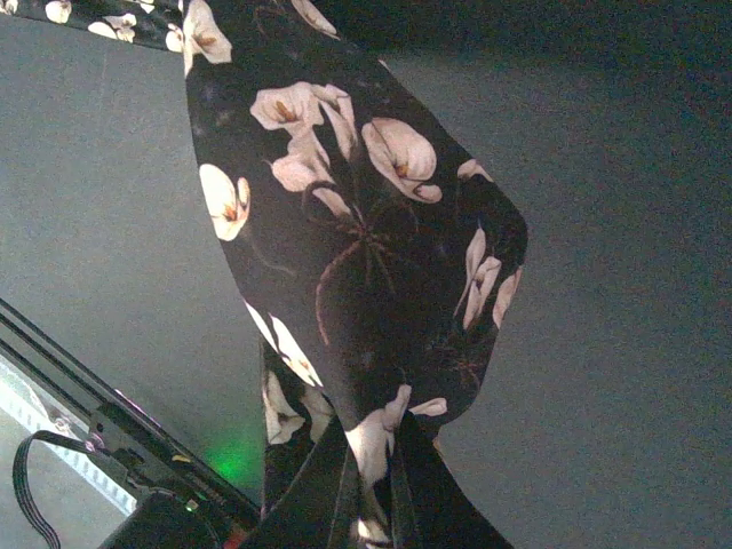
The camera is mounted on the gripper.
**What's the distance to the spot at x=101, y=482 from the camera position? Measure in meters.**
0.380 meters

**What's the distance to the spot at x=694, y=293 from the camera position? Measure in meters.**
0.149 meters

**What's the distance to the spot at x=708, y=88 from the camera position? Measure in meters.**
0.128 meters

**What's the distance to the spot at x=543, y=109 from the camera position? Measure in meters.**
0.147 meters

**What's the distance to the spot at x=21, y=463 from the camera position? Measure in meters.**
0.303 meters

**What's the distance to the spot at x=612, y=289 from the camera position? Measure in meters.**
0.159 meters

